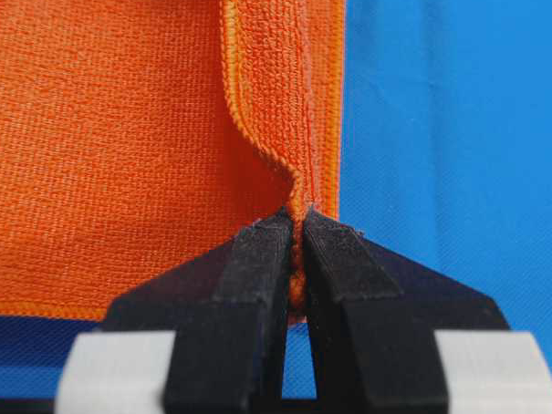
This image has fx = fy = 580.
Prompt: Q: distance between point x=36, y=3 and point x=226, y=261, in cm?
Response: That's roughly 16.4 cm.

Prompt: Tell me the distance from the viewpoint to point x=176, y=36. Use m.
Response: Approximately 0.219 m.

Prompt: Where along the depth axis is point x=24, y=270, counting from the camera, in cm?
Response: Around 18.9 cm.

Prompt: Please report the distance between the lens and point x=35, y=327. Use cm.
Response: I'd estimate 19.6 cm.

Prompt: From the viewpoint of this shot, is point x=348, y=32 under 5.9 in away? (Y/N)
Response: N.

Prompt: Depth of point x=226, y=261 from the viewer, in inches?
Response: Somewhere near 4.0 in.

